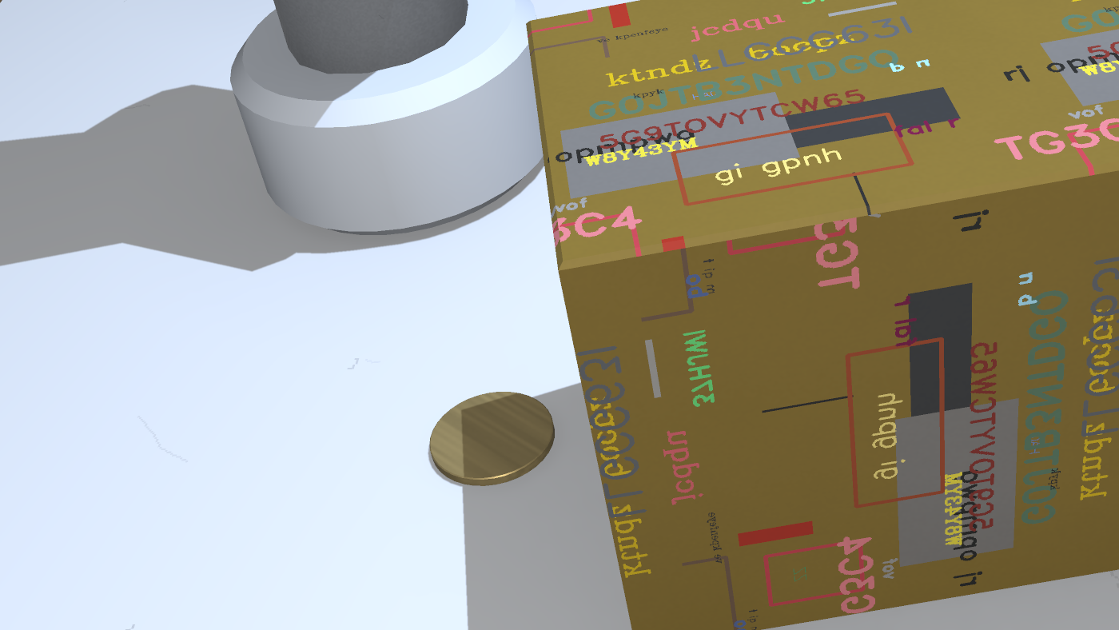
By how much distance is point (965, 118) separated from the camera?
19.9cm

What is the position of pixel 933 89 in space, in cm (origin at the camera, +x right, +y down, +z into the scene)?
(5.1, -3.1, 20.5)

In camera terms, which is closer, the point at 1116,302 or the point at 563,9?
the point at 1116,302

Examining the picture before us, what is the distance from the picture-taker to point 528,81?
332 mm

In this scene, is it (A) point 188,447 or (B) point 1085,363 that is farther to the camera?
(A) point 188,447

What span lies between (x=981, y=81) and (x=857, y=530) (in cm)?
6.7

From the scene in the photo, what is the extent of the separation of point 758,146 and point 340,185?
0.144 metres

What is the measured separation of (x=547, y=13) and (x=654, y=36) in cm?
18.2

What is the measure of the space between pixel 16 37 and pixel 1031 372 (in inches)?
13.52

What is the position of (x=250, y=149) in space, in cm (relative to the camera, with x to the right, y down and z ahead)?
(-7.7, -4.1, 37.5)

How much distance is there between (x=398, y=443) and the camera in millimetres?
283

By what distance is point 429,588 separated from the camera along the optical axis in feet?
0.831

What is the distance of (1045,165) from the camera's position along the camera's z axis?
0.188 metres

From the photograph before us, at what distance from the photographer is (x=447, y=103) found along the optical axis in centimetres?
31.6

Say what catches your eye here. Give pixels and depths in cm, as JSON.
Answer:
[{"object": "coin", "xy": [491, 438], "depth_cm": 27.6}]

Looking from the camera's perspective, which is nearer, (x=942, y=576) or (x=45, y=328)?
(x=942, y=576)

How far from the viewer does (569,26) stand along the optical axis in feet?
0.774

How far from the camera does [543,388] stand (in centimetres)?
28.8
